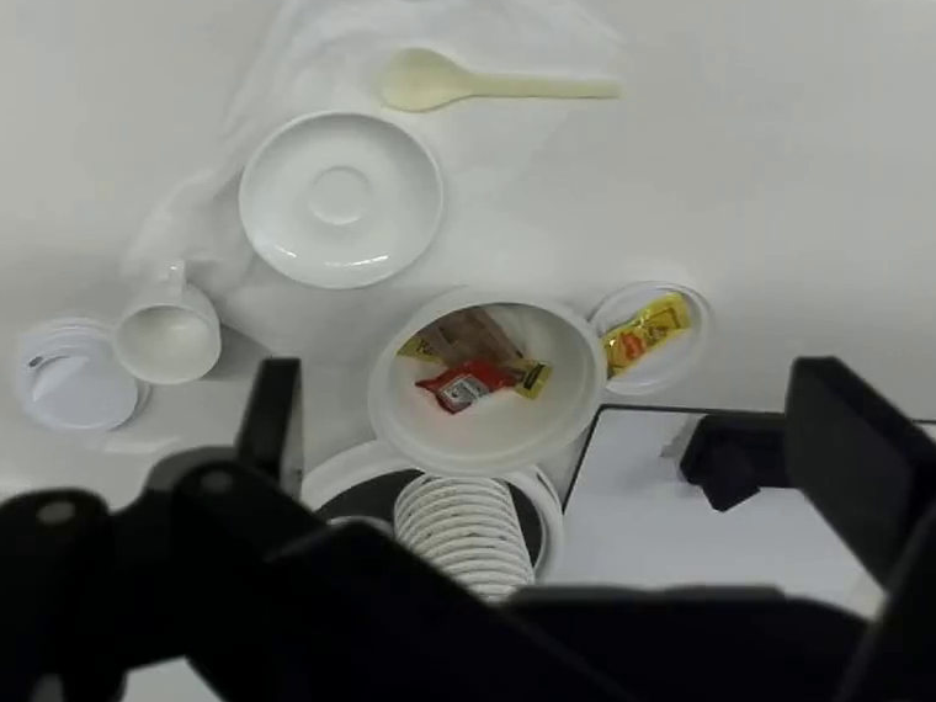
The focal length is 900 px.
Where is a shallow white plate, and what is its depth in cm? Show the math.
Pixel: (340, 185)
Opposite edges: (239, 200), (442, 200)
Apparent size = 442 - 239 = 203 px
Physical size ~ 12.0 cm
Depth = focal length * physical size / apparent size = 900 * 12.0 / 203 = 53.2 cm
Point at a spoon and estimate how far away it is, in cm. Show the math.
Pixel: (427, 80)
Opposite edges: (381, 80), (612, 80)
Apparent size = 612 - 381 = 231 px
Physical size ~ 13.3 cm
Depth = focal length * physical size / apparent size = 900 * 13.3 / 231 = 51.8 cm
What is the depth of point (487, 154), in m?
0.537
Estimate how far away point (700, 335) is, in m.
0.623
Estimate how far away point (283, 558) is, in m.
0.093
